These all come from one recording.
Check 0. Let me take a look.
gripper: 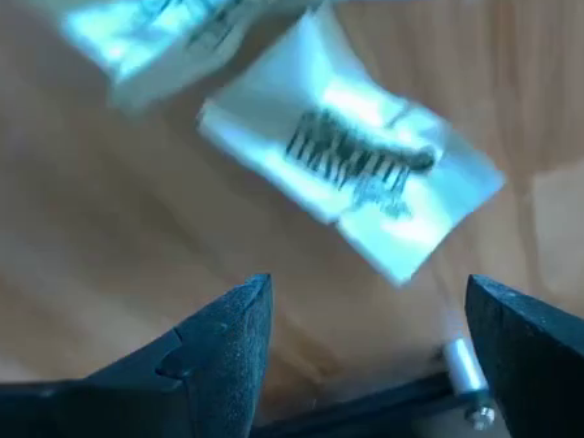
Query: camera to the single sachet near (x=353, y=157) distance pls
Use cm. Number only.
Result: 9.2
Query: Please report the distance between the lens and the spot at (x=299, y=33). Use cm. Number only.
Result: 7.4
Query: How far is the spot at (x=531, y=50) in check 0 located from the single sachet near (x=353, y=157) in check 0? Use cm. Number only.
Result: 4.1
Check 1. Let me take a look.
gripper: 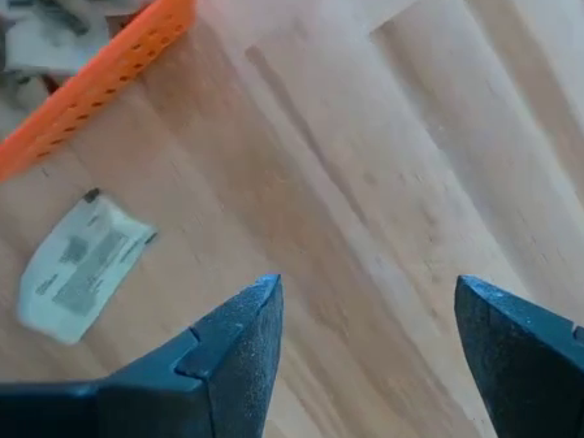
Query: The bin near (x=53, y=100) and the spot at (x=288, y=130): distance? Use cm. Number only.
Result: 8.6
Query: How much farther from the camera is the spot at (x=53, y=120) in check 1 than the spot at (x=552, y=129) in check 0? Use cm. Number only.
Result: 3.6
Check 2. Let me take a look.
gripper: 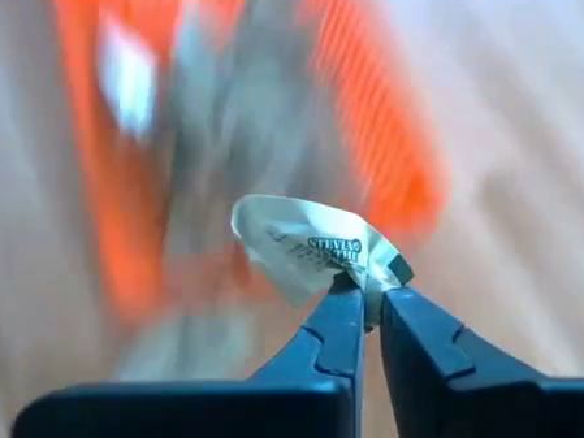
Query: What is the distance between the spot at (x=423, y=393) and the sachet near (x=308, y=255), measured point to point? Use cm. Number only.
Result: 4.5
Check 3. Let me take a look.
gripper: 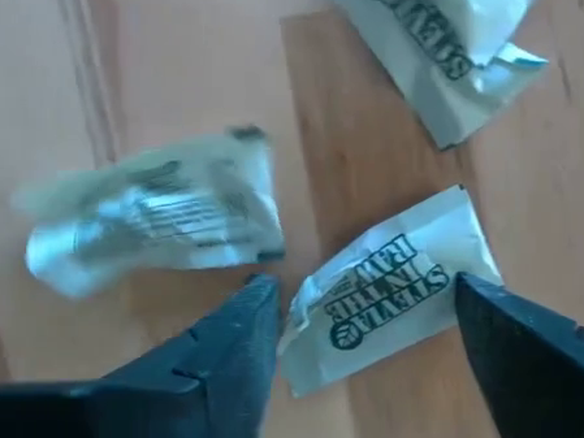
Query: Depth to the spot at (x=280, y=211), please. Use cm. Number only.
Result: 10.2
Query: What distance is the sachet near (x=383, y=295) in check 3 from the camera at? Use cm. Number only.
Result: 9.8
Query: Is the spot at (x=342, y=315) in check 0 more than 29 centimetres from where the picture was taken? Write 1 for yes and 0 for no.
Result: 0
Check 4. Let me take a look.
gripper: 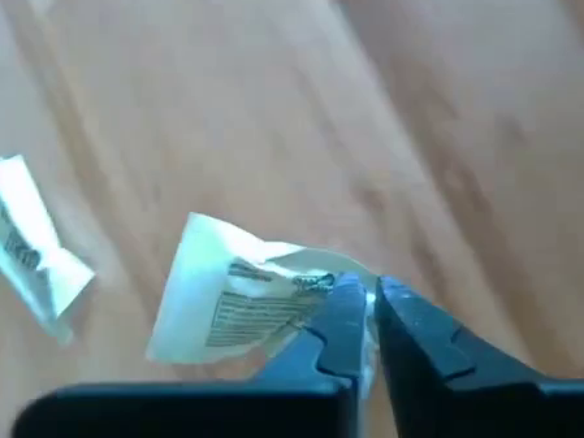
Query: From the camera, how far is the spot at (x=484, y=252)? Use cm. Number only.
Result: 9.1
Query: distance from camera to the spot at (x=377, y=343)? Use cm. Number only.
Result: 9.6
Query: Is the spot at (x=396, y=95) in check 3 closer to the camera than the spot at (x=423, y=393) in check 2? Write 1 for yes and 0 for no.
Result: 0
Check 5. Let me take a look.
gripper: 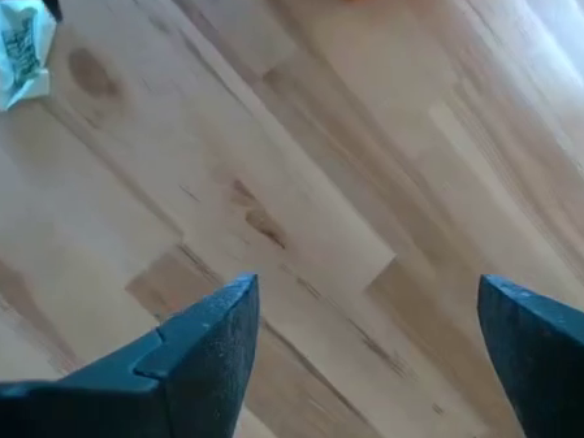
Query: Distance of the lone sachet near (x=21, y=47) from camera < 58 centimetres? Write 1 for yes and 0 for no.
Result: 1
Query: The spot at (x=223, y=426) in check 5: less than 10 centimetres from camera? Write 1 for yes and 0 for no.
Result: 1
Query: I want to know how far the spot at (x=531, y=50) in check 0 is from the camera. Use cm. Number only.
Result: 7.8
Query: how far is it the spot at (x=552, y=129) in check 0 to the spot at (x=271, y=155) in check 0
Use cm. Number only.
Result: 6.4
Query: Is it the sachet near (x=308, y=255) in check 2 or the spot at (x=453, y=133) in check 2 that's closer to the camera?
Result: sachet near (x=308, y=255) in check 2
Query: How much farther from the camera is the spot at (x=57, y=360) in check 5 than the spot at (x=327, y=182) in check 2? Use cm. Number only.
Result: 4.4
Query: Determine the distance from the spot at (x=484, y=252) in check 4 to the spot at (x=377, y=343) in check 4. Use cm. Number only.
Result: 3.2
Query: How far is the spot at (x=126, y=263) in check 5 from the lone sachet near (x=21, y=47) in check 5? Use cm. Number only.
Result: 12.8
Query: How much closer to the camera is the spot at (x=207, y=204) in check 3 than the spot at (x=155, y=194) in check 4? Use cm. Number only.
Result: 2.1
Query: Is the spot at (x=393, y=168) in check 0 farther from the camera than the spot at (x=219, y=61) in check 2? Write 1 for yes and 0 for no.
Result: 0
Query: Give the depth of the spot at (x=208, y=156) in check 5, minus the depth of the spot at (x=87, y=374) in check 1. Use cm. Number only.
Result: 6.2
